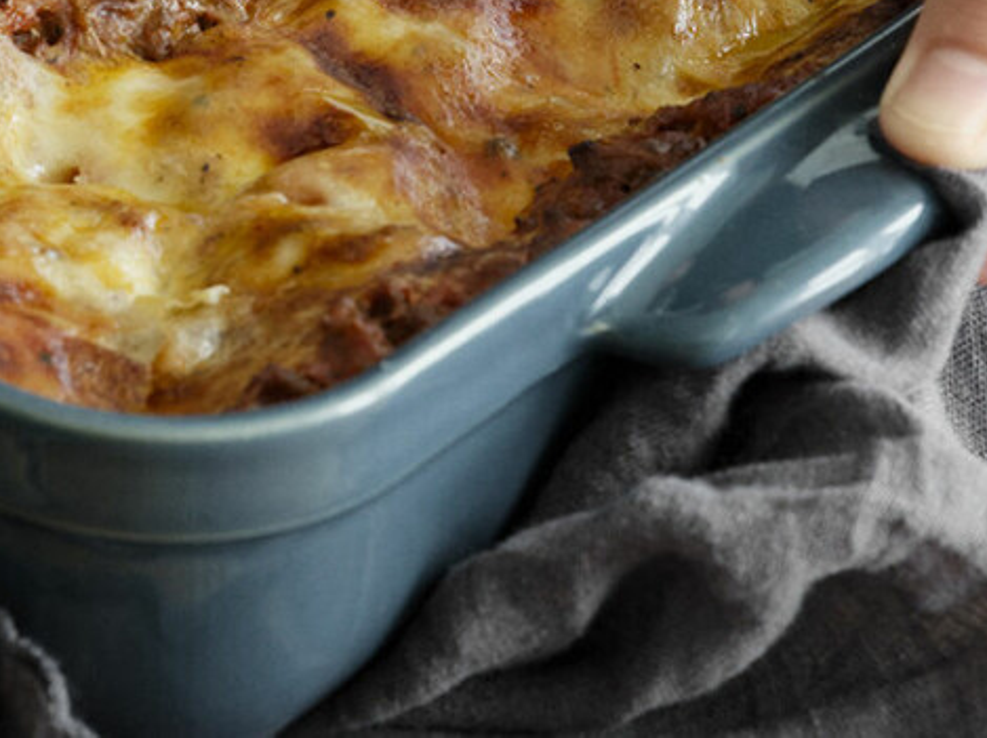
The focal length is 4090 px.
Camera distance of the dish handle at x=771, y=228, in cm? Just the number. 58.1
